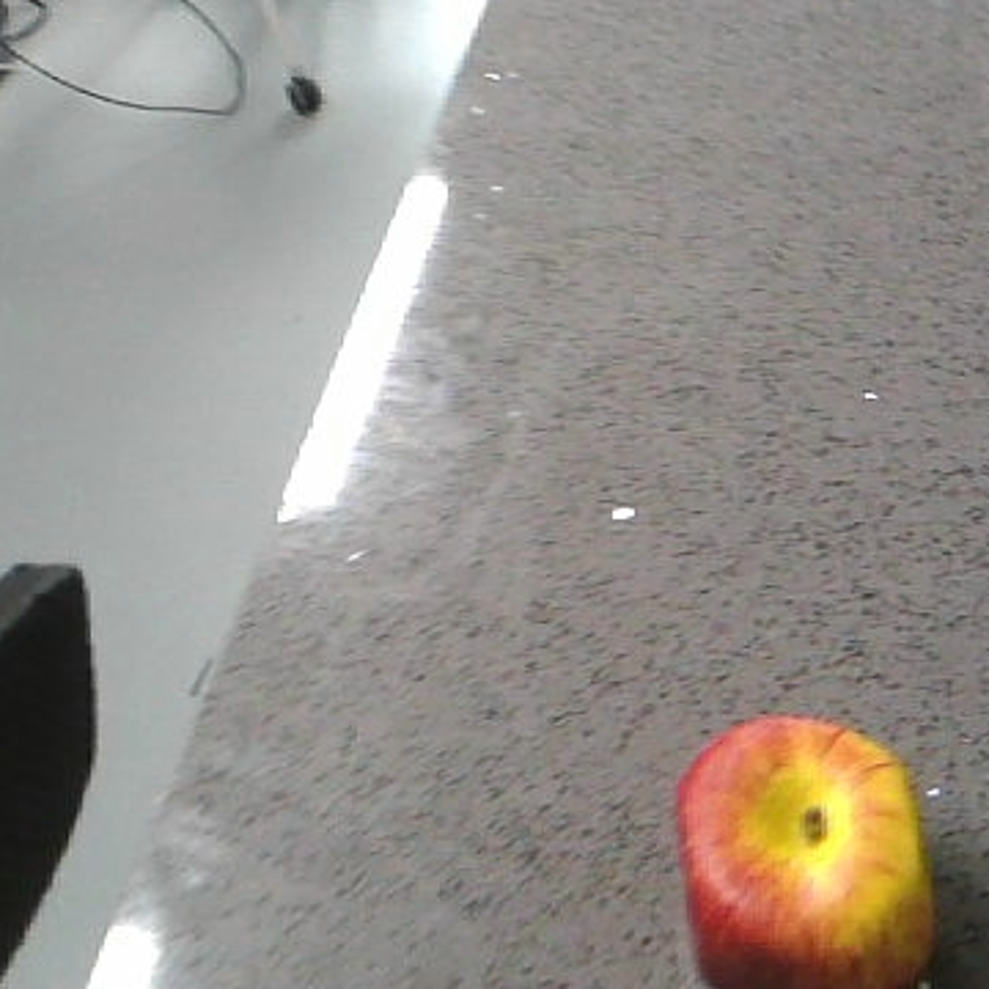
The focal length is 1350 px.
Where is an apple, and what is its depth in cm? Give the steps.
Position in the image: (800, 842)
Opposite edges: (687, 890), (927, 855)
Span in the image = √((927 - 687)² + (890 - 855)²) = 243 px
Actual span ≈ 5.8 cm
Distance = focal length · actual span / span in the image = 1350 · 5.8 / 243 = 32.2 cm
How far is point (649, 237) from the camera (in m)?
0.611
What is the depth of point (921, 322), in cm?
55.7
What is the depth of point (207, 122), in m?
2.245
